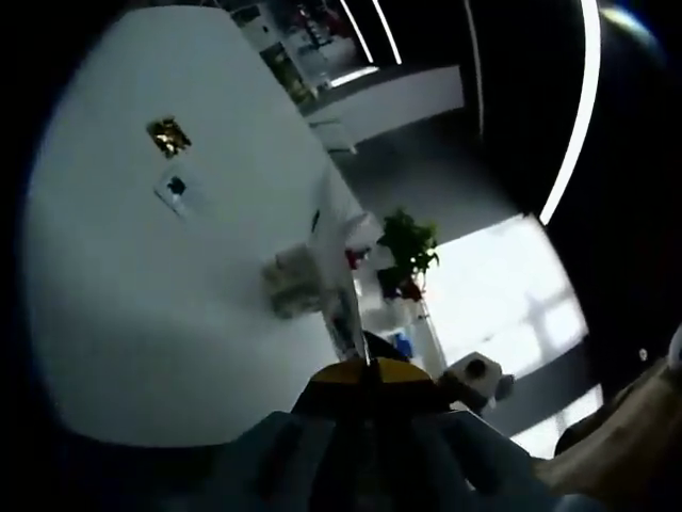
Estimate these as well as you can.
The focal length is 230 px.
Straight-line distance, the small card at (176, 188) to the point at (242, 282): 0.154 m.
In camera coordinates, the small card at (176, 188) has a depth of 0.191 m.
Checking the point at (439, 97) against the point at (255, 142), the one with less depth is the point at (255, 142).
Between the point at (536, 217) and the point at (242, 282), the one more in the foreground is the point at (242, 282).
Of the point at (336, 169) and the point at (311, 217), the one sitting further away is the point at (336, 169).
